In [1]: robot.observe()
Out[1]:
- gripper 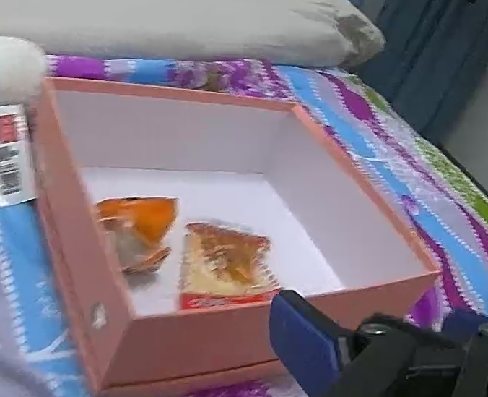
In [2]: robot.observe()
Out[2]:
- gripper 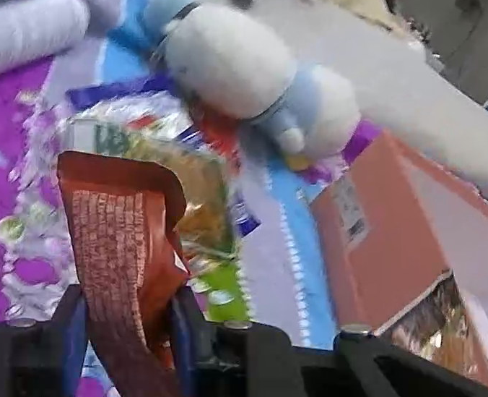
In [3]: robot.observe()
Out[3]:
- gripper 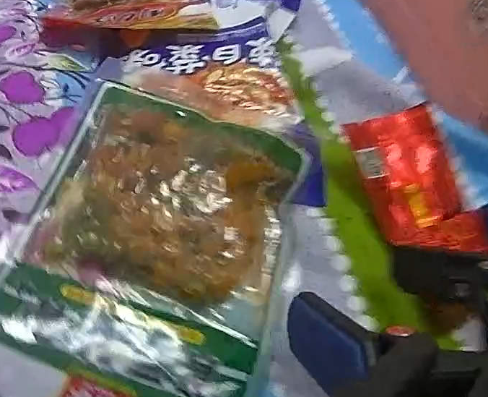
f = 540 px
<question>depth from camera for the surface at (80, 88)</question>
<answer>around 243 mm</answer>
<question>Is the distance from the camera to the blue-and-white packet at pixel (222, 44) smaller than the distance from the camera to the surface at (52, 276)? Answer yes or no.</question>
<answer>no</answer>
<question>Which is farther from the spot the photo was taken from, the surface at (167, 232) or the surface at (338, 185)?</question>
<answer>the surface at (338, 185)</answer>
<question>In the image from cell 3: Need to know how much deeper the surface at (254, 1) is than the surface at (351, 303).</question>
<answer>around 78 mm</answer>
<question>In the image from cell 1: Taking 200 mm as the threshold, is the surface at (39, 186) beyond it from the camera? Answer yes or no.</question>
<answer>yes</answer>
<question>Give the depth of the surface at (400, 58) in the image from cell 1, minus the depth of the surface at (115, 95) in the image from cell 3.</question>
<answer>2373 mm</answer>
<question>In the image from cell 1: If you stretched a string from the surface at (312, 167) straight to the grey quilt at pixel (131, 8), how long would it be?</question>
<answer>around 431 mm</answer>
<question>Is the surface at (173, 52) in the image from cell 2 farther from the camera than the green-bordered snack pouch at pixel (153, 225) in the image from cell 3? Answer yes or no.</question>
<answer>yes</answer>
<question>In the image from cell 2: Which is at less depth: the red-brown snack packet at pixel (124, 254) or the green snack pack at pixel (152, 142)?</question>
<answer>the red-brown snack packet</answer>
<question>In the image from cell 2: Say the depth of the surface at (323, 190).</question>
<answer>around 602 mm</answer>
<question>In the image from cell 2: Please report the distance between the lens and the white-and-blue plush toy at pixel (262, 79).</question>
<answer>around 523 mm</answer>
